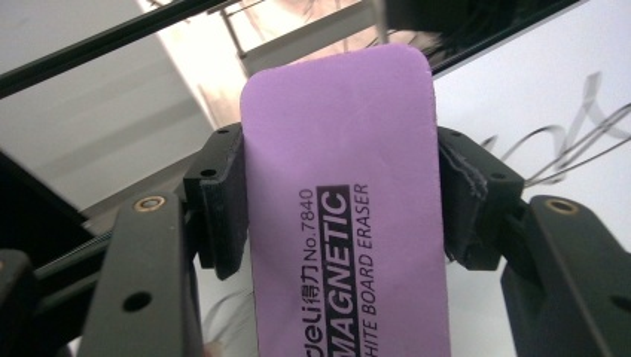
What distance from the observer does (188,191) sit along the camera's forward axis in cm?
8.1

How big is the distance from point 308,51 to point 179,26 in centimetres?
59.5

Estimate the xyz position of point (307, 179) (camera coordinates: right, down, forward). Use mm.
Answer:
(-2, 0, 94)

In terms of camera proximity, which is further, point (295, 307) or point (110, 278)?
point (295, 307)

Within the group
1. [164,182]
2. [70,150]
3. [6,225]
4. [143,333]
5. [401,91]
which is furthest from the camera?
[164,182]

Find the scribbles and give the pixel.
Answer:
[572,140]

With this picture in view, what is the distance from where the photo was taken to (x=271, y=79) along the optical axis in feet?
0.314

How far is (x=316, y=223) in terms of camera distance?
0.307 feet

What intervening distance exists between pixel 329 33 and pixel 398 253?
5.547ft

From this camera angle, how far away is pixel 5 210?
1.150 meters

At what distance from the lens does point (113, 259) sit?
0.200ft

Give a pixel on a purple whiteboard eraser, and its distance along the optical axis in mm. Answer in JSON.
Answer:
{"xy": [346, 194], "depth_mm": 91}

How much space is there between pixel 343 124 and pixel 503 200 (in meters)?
0.044

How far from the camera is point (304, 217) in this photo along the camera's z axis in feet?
0.310

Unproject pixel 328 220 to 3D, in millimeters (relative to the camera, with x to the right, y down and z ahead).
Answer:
(4, 12, 93)

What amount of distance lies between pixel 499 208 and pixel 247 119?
72 mm

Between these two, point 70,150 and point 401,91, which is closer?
point 401,91

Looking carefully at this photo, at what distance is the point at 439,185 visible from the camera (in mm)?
86

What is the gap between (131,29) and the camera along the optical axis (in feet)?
2.542
